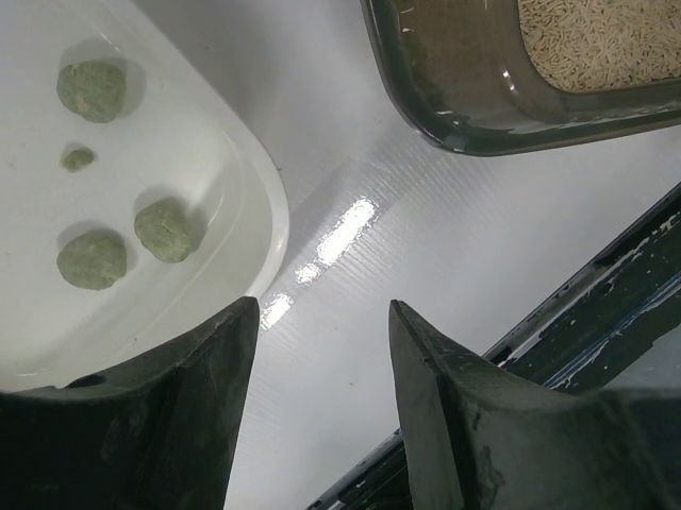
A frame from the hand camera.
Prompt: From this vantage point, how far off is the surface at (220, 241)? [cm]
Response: ~27 cm.

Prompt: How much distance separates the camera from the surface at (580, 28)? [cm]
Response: ~23 cm.

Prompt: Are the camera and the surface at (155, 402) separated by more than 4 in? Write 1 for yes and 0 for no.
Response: 0

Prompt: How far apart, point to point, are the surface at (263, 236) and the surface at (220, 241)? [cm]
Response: ~8 cm.

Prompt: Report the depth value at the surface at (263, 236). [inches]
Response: ~8 in.

